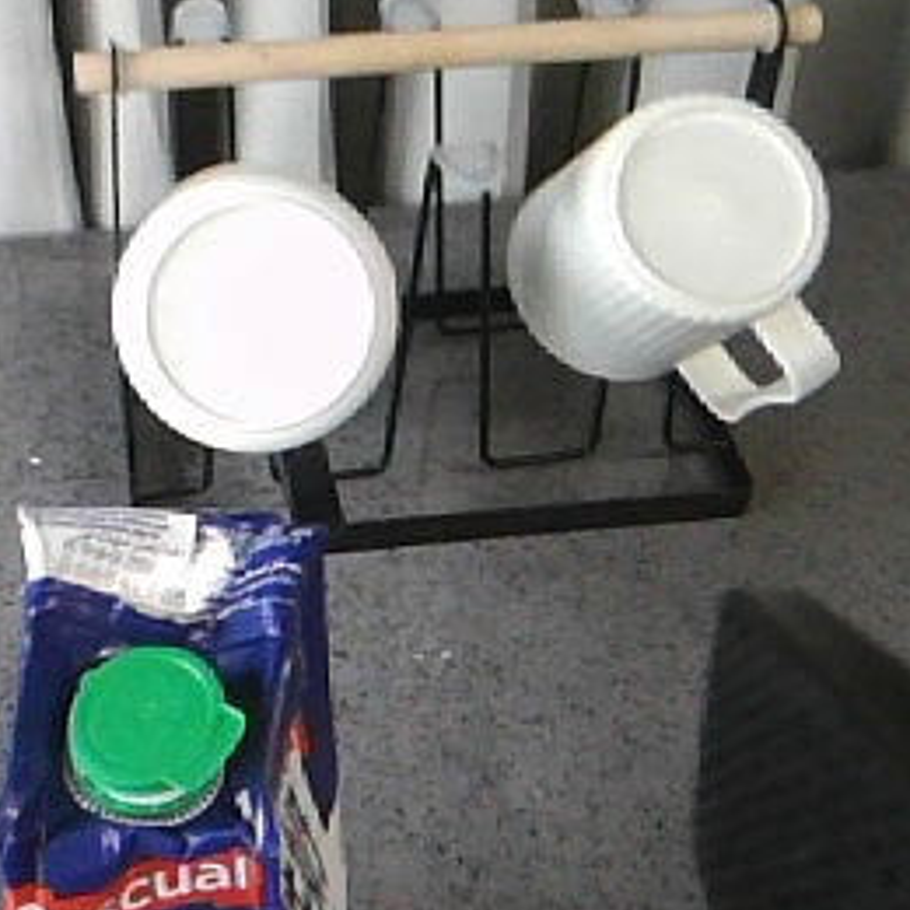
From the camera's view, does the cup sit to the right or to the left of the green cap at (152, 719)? right
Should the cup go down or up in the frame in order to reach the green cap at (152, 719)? down
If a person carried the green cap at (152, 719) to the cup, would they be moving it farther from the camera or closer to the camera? farther
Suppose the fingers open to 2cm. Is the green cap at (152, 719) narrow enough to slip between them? No
